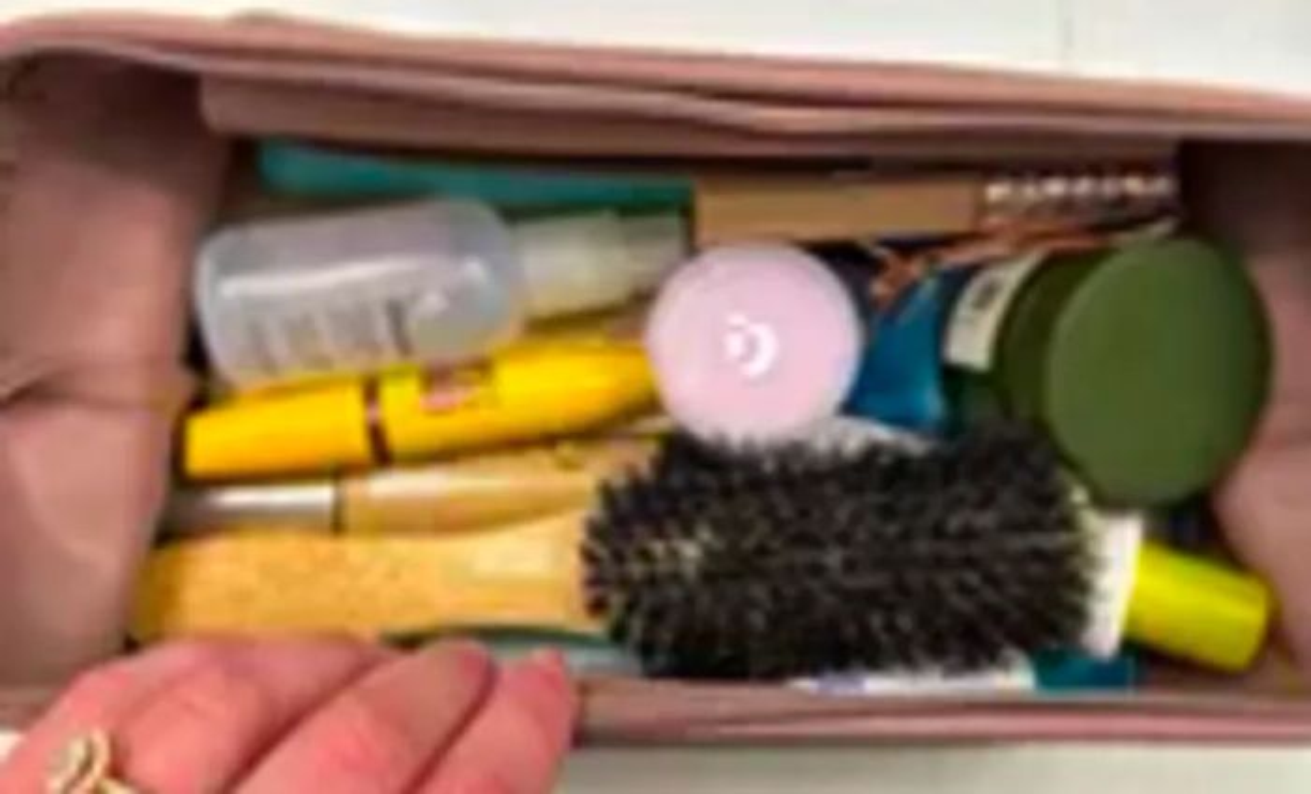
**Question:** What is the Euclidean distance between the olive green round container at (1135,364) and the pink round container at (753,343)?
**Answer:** 87 mm.

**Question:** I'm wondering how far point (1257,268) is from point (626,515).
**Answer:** 154 mm.

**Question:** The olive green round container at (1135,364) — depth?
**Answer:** 762 mm.

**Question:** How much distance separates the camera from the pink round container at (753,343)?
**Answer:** 777 mm.

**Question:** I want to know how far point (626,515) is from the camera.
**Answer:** 766 mm.

